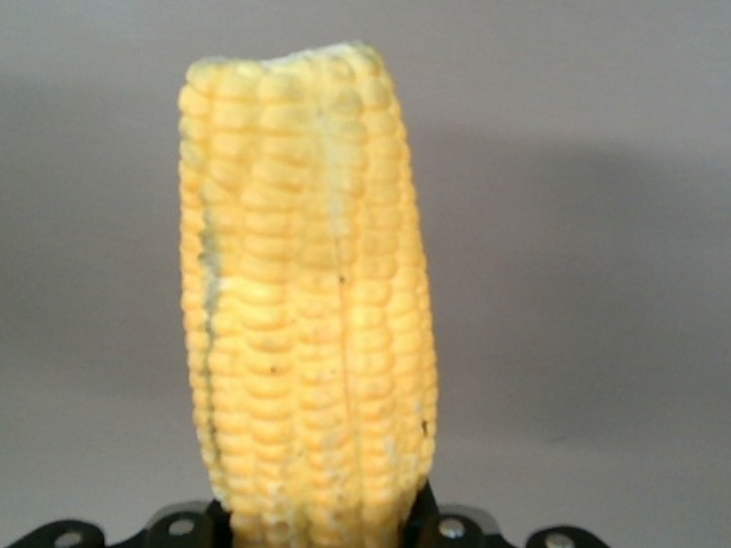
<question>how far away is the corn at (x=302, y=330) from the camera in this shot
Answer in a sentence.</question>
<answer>The corn at (x=302, y=330) has a depth from the camera of 10.9 cm.</answer>
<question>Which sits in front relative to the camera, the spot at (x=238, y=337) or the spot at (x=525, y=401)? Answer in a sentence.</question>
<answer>Depth-wise, of the spot at (x=238, y=337) and the spot at (x=525, y=401), the nearer is the spot at (x=238, y=337).</answer>
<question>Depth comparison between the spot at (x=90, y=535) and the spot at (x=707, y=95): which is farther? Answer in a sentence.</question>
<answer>Between the spot at (x=90, y=535) and the spot at (x=707, y=95), the one lying at greater depth is the spot at (x=707, y=95).</answer>
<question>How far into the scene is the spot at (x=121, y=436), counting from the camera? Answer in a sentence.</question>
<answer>From where the picture was taken, the spot at (x=121, y=436) is about 36.7 cm away.</answer>
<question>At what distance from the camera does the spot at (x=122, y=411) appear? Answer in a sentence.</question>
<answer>The distance between the lens and the spot at (x=122, y=411) is 36.1 cm.</answer>
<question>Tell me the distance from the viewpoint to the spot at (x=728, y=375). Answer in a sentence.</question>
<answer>The spot at (x=728, y=375) appears at a camera distance of 33.8 cm.</answer>
